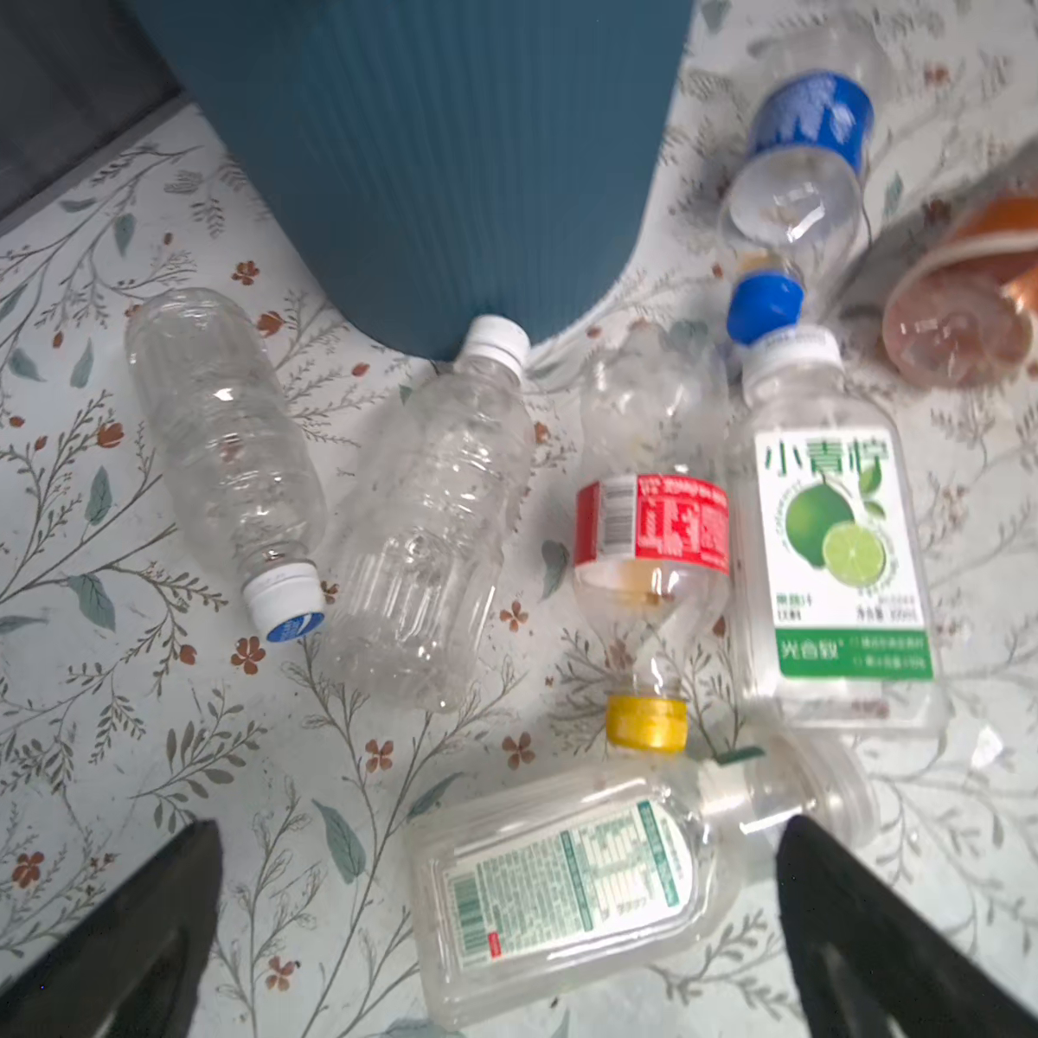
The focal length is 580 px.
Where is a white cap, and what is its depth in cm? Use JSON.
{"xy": [285, 592], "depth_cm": 24.0}
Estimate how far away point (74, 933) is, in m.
0.070
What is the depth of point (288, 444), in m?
0.261
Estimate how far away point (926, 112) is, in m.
0.326
